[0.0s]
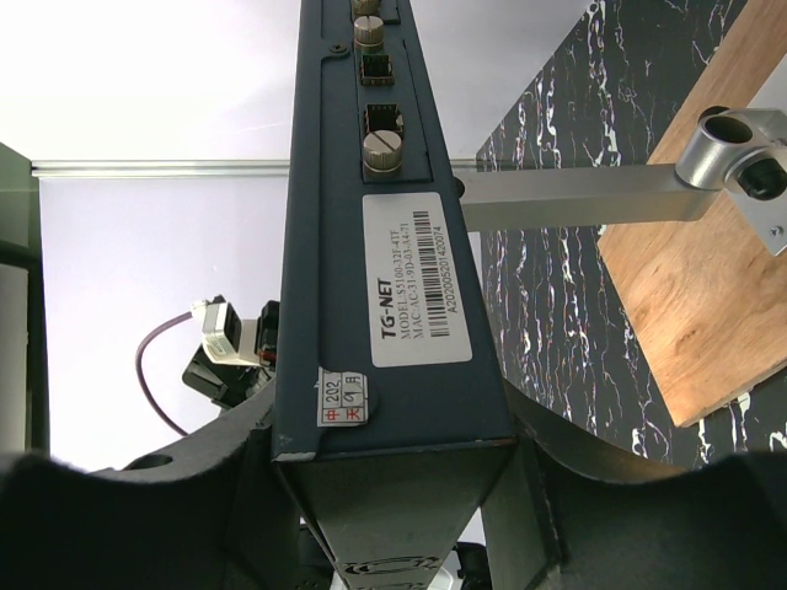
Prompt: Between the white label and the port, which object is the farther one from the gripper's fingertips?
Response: the port

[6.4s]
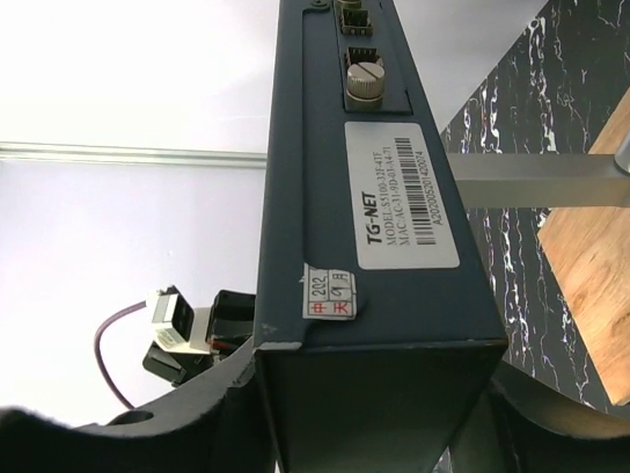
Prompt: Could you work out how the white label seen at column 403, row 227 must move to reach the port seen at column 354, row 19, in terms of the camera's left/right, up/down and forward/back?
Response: left by 1.2 centimetres, up by 7.4 centimetres, forward by 5.9 centimetres

